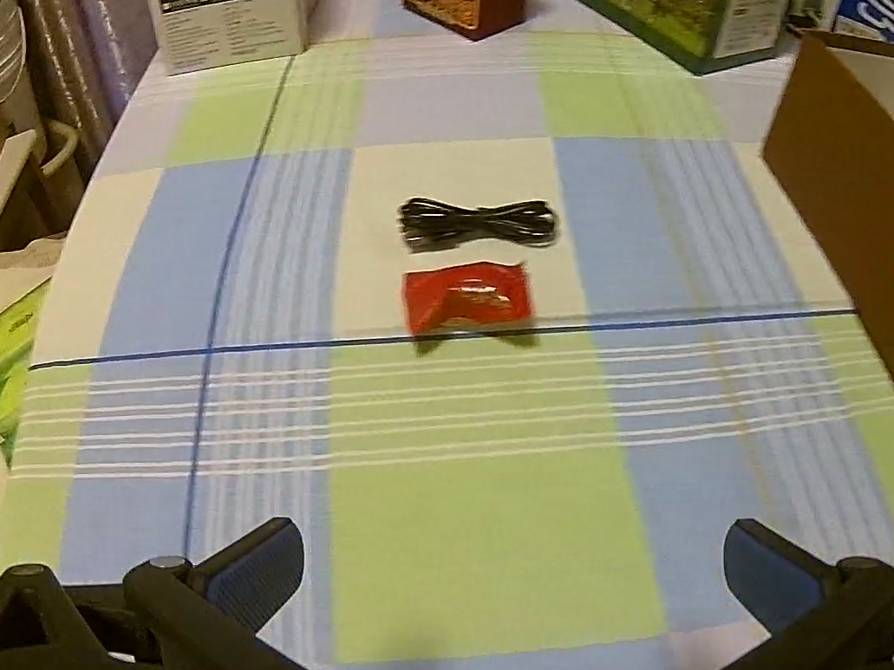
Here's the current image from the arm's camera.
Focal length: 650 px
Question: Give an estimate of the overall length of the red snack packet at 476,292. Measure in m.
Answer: It's 0.066 m long.

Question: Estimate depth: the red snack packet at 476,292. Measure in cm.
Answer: 33.1 cm.

